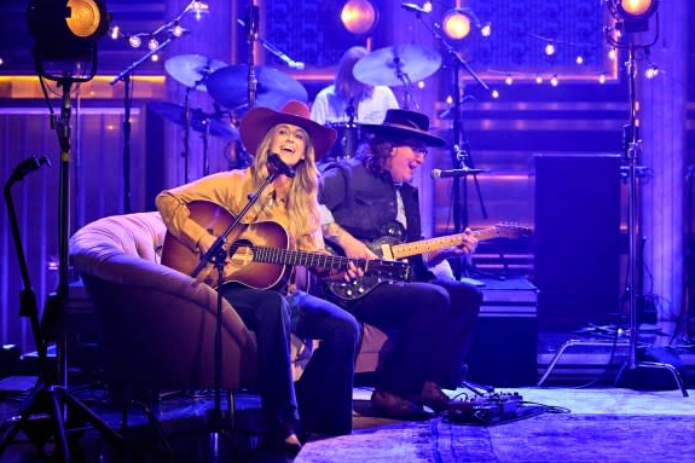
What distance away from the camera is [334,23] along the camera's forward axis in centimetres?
883

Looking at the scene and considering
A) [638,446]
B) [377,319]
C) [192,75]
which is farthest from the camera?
[192,75]

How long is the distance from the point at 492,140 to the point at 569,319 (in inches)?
70.3

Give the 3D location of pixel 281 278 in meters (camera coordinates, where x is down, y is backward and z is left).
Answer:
(0.22, -4.94, 0.31)

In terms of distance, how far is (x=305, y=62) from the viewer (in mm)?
8935

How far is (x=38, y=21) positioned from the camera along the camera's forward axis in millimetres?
4750

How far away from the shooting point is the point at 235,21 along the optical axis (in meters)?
8.89

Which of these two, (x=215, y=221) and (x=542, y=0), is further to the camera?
(x=542, y=0)

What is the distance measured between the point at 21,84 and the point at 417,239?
4793 mm

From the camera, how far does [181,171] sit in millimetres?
8752

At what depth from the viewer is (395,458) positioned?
4570 mm

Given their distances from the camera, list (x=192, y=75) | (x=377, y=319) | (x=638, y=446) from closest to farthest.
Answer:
(x=638, y=446) → (x=377, y=319) → (x=192, y=75)

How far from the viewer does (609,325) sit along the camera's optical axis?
7704 millimetres

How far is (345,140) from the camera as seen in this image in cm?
719

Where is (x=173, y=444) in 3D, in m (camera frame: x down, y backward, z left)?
(0.98, -4.85, 0.80)

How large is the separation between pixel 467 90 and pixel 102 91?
122 inches

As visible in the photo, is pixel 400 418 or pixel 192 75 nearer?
pixel 400 418

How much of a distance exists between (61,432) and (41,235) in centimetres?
512

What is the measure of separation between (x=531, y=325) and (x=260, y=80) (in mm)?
2516

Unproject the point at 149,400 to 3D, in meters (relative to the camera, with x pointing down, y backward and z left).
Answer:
(0.94, -5.82, 1.10)

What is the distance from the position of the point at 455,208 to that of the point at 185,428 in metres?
2.46

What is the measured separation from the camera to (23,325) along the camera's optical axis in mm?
9203
